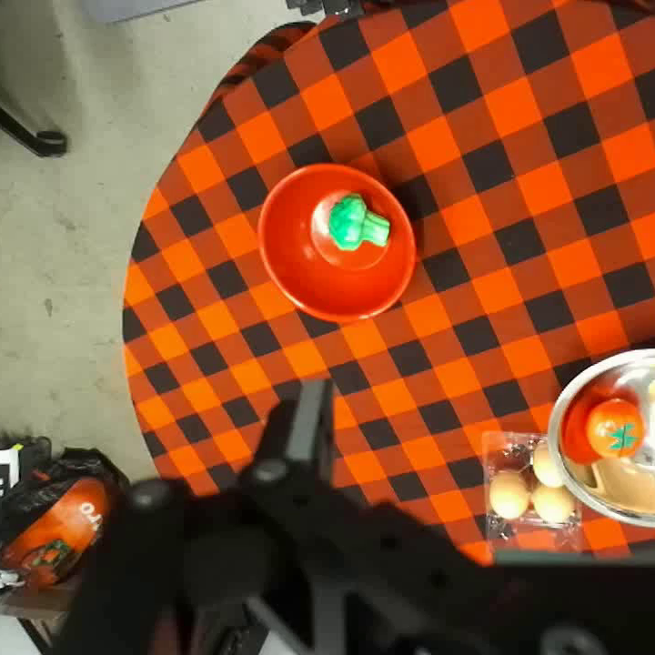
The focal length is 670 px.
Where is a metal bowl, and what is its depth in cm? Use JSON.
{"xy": [631, 488], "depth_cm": 68.7}
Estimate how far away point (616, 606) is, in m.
0.088
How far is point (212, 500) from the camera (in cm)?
11.6
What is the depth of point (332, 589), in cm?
9.5
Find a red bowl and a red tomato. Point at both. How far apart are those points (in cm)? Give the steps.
Red bowl: at (345, 285), depth ≈ 71.0 cm
Red tomato: at (611, 421), depth ≈ 65.2 cm
Gap across the image ≈ 29.8 cm
Depth gap = 71.0 - 65.2 = 5.8 cm
Total distance = √(gap across the image² + depth gap²) = √(29.8² + 5.8²) = 30.4 cm
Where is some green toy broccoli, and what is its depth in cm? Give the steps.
Pixel: (357, 226)
Edge pixels: (333, 207), (374, 244)
Size in pixels = √((374 - 333)² + (244 - 207)²) = 55 px
Real size ≈ 5.4 cm
Depth = focal length · real size / size in pixels = 670 · 5.4 / 55 = 65.8 cm
